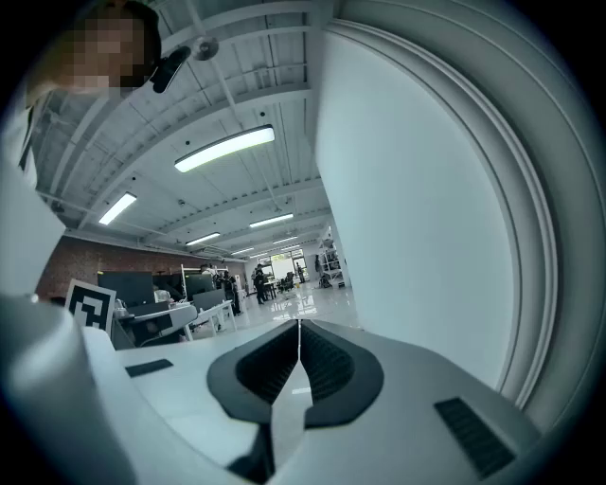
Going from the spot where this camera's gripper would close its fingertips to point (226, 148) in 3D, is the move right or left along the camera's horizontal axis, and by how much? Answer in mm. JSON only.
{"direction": "left", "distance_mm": 822}

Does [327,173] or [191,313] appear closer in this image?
[191,313]

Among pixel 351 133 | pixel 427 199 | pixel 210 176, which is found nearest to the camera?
pixel 427 199

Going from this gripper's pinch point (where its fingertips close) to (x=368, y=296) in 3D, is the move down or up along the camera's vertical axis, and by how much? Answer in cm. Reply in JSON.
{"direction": "down", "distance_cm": 36.4}

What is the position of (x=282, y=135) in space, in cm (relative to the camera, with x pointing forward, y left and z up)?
(183.8, 26.0, 169.2)

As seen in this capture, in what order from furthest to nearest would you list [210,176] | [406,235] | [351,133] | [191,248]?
1. [191,248]
2. [210,176]
3. [351,133]
4. [406,235]

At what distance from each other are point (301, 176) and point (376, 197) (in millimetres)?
2629

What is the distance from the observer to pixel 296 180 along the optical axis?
3.101 m

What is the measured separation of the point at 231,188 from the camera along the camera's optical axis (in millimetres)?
2727

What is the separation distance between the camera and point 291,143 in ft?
6.636

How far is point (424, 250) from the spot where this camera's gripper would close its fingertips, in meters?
0.631

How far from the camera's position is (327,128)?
3.521ft

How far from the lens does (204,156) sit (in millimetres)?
1319

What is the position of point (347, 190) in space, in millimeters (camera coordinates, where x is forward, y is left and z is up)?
(1088, -392, 462)

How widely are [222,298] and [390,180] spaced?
2.825m

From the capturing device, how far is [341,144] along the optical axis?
941mm

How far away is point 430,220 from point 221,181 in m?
3.081

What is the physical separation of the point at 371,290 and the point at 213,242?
199.27 inches

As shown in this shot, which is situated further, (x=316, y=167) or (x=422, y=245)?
(x=316, y=167)

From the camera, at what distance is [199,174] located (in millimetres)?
2061

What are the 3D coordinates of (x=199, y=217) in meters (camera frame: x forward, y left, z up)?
(3.148, 2.538, 0.765)

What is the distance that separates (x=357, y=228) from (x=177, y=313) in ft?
3.782

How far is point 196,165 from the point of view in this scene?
138.5cm

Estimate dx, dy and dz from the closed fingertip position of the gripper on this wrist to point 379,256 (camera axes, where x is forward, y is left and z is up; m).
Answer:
(0.740, -0.515, -0.002)

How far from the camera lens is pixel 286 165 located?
2.529 metres

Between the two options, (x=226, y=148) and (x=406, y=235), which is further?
(x=226, y=148)

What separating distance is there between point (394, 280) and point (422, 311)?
0.238 metres
